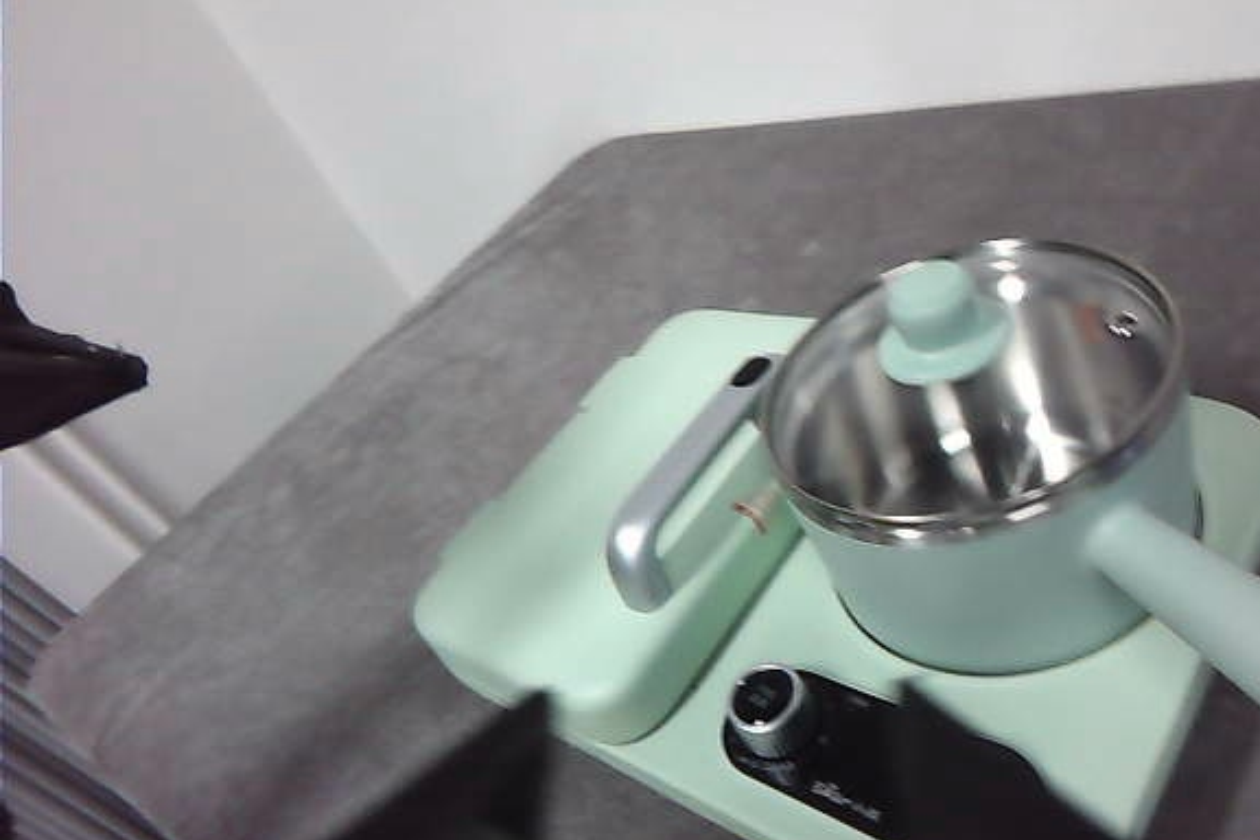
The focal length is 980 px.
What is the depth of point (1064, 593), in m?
0.348
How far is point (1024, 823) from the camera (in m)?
0.086
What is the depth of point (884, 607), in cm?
38.4
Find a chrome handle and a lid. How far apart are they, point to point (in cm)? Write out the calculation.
Chrome handle: pixel (635, 561), depth ≈ 42.2 cm
Lid: pixel (998, 375), depth ≈ 36.1 cm
Gap across the image ≈ 15.6 cm
Depth gap = 42.2 − 36.1 = 6.1 cm
Total distance = √(gap across the image² + depth gap²) = √(15.6² + 6.1²) = 16.8 cm
